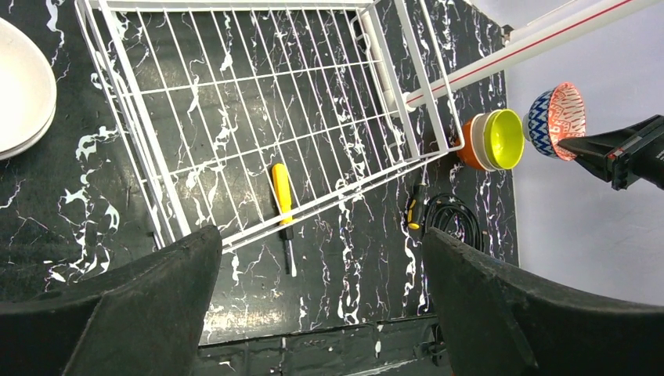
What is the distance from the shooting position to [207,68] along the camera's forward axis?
16.49 inches

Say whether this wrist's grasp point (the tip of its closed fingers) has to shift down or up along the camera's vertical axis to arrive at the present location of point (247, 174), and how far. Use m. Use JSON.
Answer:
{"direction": "up", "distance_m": 0.039}

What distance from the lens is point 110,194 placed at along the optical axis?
34.3cm

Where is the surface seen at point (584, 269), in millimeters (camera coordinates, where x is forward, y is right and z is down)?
(731, 566, 170)

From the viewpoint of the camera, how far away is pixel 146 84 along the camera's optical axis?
37.6 centimetres

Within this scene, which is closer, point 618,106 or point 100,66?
point 100,66

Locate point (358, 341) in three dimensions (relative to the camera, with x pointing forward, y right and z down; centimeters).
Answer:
(50.0, 4.8, 22.3)

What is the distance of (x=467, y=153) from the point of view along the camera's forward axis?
66.4cm

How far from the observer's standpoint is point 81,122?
337 millimetres

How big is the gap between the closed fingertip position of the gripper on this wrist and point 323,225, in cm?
34.2

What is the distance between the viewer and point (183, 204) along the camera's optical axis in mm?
383

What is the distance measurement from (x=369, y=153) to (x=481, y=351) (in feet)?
1.577

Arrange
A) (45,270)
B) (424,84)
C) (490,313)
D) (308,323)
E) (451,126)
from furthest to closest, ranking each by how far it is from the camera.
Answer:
(451,126) → (424,84) → (308,323) → (45,270) → (490,313)

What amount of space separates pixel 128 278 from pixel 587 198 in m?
0.913

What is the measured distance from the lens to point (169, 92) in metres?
0.390

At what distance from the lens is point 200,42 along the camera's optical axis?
416mm

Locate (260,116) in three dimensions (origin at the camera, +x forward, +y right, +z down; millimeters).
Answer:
(453, -88, -100)

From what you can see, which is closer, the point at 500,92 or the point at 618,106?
the point at 618,106

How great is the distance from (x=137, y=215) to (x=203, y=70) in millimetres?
192

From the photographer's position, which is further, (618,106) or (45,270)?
(618,106)

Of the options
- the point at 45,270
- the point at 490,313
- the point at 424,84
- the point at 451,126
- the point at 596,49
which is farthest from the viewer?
the point at 596,49

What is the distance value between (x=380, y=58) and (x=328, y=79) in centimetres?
11.0

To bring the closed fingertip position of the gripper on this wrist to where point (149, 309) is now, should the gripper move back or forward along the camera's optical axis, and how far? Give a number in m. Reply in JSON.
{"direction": "back", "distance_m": 0.062}

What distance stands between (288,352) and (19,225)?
0.318m

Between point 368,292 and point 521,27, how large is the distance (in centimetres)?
87.7

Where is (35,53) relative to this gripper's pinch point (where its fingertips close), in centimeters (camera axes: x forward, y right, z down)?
(11.1, -22.4, -12.5)

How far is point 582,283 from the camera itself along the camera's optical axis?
73.0cm
